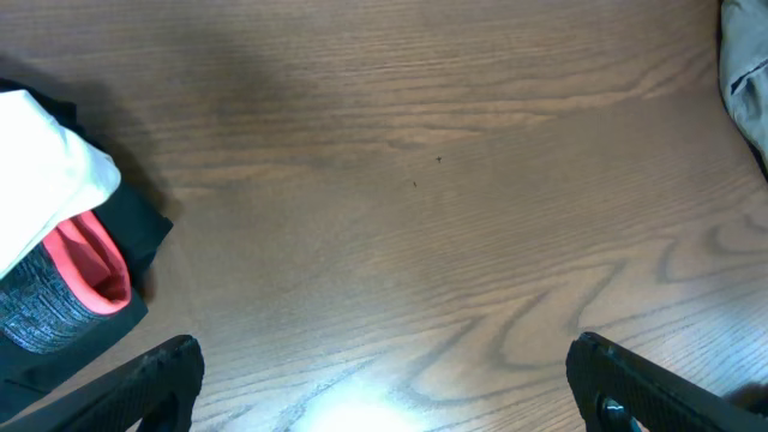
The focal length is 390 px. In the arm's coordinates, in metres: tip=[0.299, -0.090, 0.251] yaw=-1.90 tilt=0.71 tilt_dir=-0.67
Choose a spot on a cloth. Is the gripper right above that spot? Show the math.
Cloth: pixel (60, 178)
Spot straight below the gripper: (303, 312)
Gap right in the picture ≈ -0.144 m
Gap up in the picture ≈ 0.075 m
Picture right, in the arm's axes = (cos(yaw), sin(yaw)) = (cos(-1.90), sin(-1.90)) = (-0.323, -0.946)
Picture up, in the arm's axes = (-sin(yaw), cos(yaw)) = (0.946, -0.323)
Move = gap right × picture right + gap up × picture up = -0.144 × (-0.323, -0.946) + 0.075 × (0.946, -0.323) = (0.117, 0.112) m
New position = tip + move = (0.299, -0.090) + (0.117, 0.112) = (0.416, 0.022) m
Distance to move = √(0.117² + 0.112²) = 0.162 m
Lined up (within 0.02 m)? 0.162 ≥ 0.02, so no
